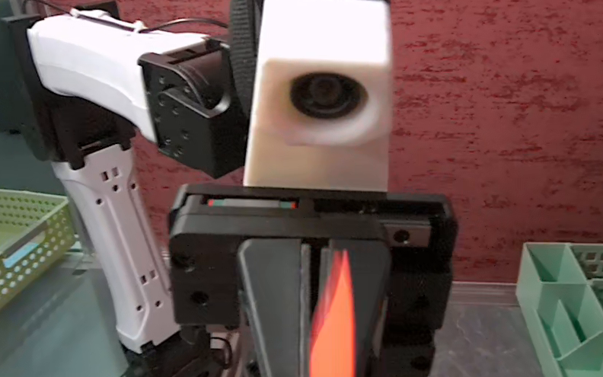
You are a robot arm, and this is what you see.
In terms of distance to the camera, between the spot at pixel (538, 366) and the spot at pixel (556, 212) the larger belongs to the spot at pixel (556, 212).
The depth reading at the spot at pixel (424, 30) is 27.1 in.
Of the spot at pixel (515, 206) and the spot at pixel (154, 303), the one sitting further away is the spot at pixel (515, 206).
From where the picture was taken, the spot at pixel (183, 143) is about 11.6 in away.
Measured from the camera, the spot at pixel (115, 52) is 13.7 in away.
